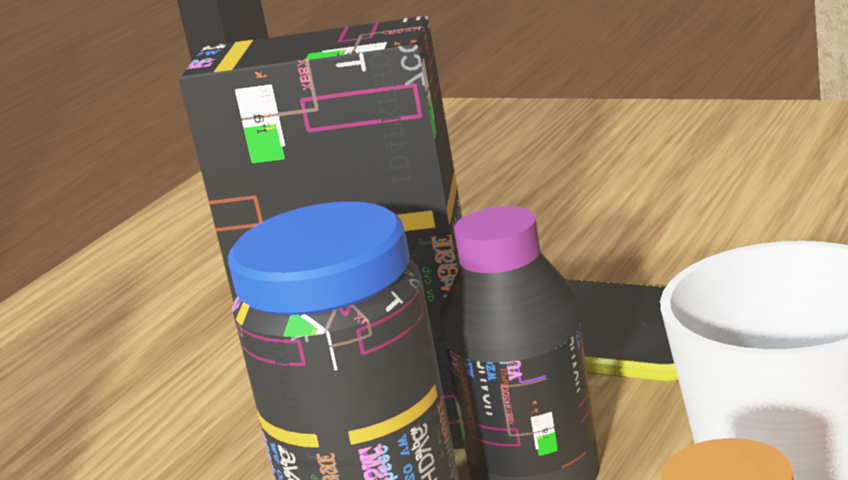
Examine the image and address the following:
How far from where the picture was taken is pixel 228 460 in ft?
2.01

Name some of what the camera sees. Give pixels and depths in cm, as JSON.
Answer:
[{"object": "bottle", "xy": [517, 355], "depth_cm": 51.6}]

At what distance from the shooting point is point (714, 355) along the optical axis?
0.43 metres

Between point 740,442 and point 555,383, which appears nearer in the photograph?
point 740,442

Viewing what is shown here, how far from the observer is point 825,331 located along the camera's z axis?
0.49m

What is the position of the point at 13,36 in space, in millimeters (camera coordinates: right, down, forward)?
(-1284, -637, 4490)

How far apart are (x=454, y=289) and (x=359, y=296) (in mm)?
85

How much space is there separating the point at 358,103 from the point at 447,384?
12.3 cm

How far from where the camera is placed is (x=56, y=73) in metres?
3.98

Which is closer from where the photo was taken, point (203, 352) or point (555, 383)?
point (555, 383)

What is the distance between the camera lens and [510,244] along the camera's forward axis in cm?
51.1

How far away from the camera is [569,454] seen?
0.54 m

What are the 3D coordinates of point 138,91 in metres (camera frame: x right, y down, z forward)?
(-0.730, -0.379, 3.668)

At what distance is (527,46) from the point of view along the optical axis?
345.2cm

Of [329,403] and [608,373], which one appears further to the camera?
[608,373]

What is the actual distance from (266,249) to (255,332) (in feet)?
0.09

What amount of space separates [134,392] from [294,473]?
0.751 ft

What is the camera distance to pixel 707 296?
48.6 centimetres
